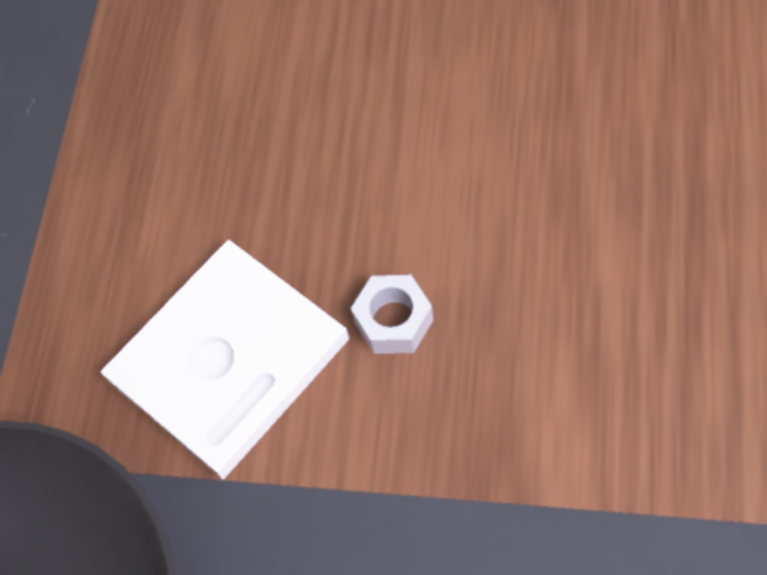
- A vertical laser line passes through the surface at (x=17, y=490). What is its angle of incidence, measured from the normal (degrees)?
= 36
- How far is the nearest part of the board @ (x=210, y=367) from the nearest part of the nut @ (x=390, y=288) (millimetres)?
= 7
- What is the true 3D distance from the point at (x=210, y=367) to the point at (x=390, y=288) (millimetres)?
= 92
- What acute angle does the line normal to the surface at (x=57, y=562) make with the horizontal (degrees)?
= 88
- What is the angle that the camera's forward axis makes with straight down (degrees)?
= 26
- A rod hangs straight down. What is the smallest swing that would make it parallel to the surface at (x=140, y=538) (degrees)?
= 42
